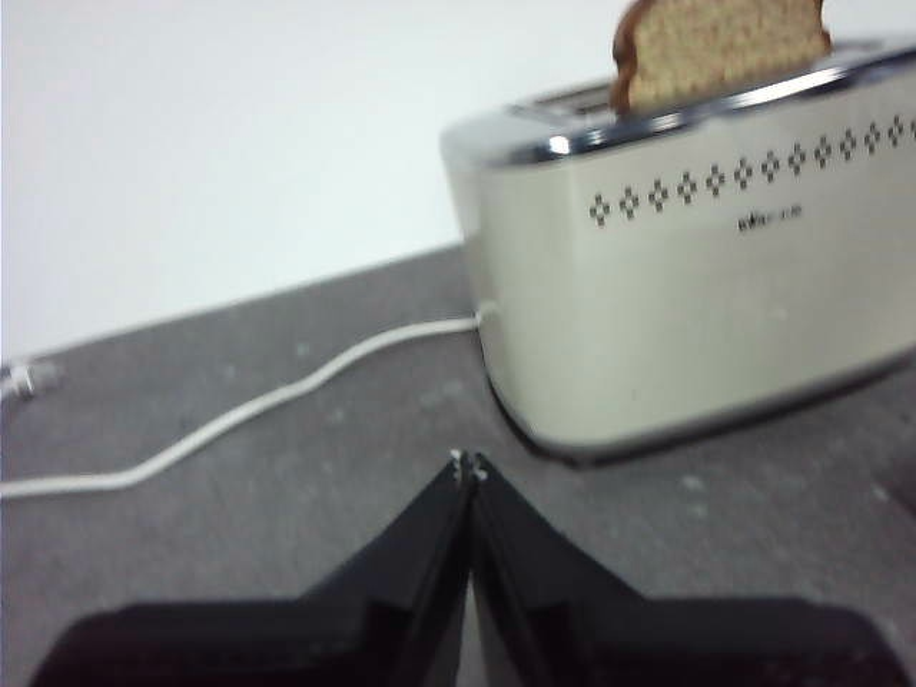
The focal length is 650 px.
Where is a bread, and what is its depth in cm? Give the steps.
Location: (681, 50)
Edge pixels: (614, 56), (820, 56)
Size in the image = 820 - 614 = 206 px
Real size ~ 10.0 cm
Distance = focal length * real size / size in the image = 650 * 10.0 / 206 = 31.6 cm
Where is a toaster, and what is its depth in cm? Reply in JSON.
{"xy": [692, 268], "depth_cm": 29.7}
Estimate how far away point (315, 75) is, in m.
0.682
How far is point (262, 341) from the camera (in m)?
0.613
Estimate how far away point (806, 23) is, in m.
0.309
